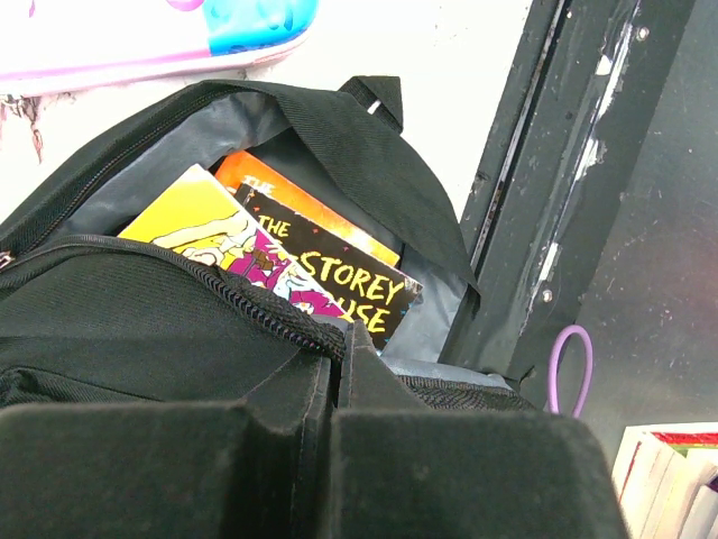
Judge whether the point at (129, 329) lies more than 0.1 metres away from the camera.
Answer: yes
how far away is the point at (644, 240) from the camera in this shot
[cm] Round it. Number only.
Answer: 44
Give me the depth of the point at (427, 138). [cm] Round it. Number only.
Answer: 34
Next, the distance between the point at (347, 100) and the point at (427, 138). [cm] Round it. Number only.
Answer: 9
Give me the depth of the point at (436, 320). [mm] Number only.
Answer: 330
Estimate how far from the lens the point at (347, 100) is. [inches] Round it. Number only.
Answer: 11
